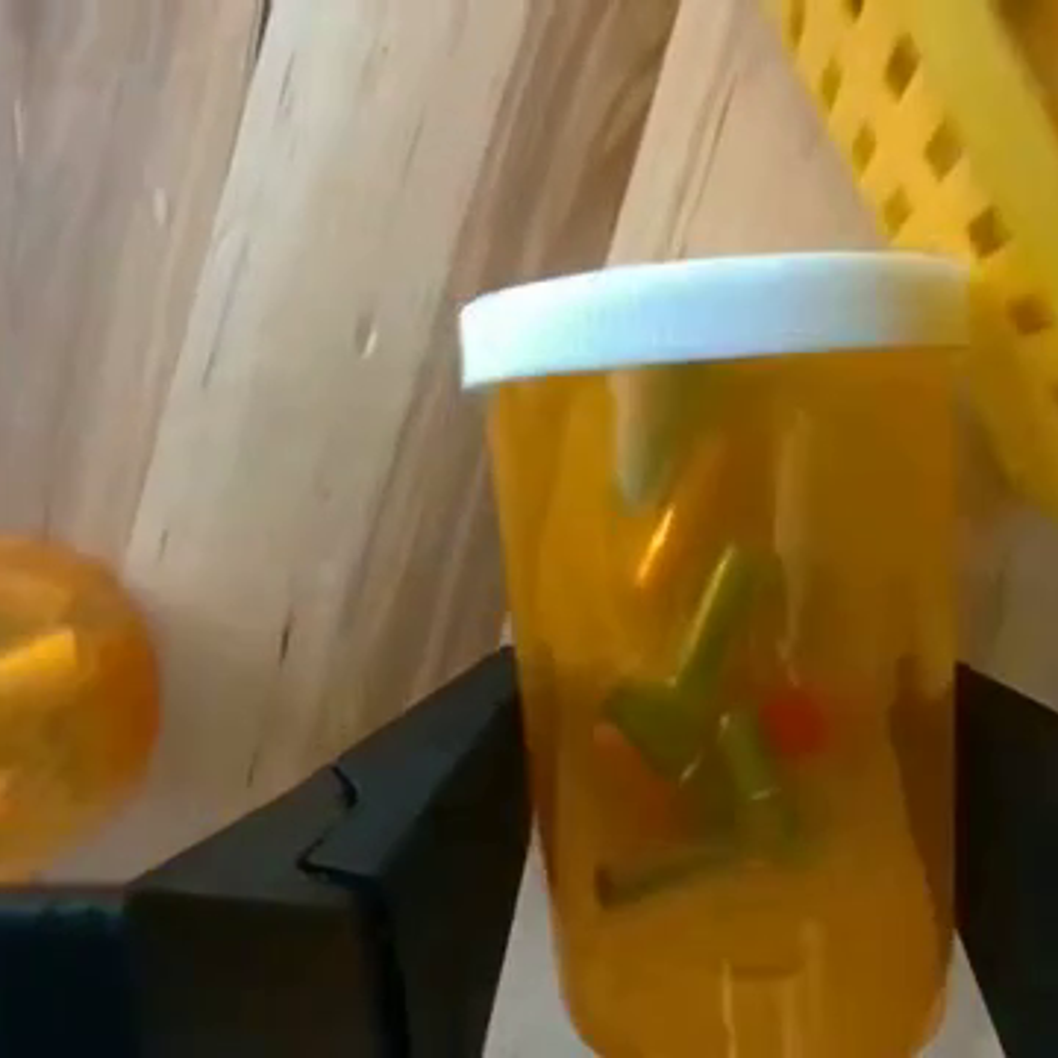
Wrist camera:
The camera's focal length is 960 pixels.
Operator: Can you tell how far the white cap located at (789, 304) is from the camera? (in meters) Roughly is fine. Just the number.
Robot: 0.07
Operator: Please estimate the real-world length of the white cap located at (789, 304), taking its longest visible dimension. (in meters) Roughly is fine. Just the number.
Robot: 0.04
